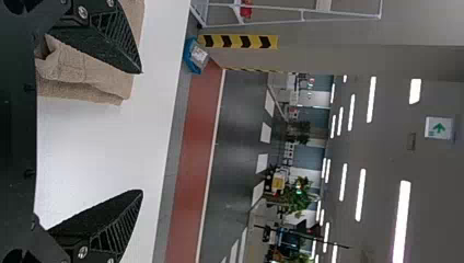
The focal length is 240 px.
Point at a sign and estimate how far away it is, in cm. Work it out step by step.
Location: (440, 128)
Opposite edges: (438, 138), (439, 117)
Size in pixels = √((439 - 438)² + (138 - 117)²) = 21 px
Actual size ≈ 22.9 cm
Distance from the camera = focal length · actual size / size in pixels = 240 · 22.9 / 21 = 261.7 cm
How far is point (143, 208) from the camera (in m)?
0.528
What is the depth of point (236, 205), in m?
5.022
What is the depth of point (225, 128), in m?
3.757
